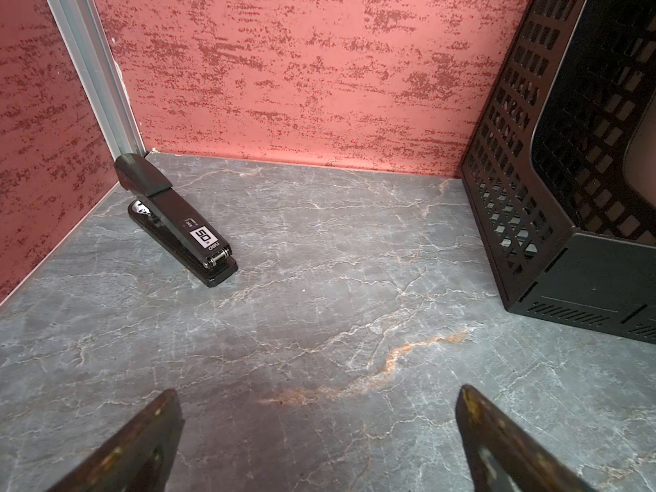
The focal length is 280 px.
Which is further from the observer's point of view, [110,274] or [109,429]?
[110,274]

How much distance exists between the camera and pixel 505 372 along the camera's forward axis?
217 millimetres

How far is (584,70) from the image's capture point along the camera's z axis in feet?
1.080

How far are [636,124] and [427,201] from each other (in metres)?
0.193

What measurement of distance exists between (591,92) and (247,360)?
438 millimetres

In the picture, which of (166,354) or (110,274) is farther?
(110,274)

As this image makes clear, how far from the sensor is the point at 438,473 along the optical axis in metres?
0.167

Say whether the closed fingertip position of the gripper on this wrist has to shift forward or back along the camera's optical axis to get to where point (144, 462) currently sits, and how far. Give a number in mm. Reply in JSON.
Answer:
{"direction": "back", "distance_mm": 20}

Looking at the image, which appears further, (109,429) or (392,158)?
(392,158)

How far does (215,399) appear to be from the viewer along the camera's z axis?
0.180 m

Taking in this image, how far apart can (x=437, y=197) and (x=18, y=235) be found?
1.574 ft

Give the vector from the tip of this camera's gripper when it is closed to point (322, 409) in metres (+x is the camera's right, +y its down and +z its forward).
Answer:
(0.000, 0.052, 0.088)

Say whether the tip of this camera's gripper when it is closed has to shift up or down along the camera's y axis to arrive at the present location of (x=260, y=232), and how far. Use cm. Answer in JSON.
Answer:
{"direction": "up", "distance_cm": 6.4}

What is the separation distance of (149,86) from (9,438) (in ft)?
1.261

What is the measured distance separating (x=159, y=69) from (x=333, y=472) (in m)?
0.457

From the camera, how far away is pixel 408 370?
210 millimetres

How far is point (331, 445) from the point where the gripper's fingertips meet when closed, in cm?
10.0

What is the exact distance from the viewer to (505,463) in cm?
7.3

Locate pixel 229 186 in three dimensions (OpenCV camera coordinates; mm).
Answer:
(-127, -72, 350)

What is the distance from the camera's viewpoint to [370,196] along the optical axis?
366 millimetres

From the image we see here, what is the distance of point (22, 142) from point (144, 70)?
0.165 metres

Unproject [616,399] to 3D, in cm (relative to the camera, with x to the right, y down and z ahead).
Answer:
(21.3, 10.6, 21.2)

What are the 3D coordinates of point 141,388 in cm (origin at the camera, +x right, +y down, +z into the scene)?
(-12.4, 8.9, 18.0)

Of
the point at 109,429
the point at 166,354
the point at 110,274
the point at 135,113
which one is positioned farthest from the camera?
the point at 135,113

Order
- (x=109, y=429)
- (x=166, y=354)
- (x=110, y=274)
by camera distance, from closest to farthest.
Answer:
1. (x=109, y=429)
2. (x=166, y=354)
3. (x=110, y=274)

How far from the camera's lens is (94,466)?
2.45 inches

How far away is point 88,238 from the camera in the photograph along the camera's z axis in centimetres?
26.5
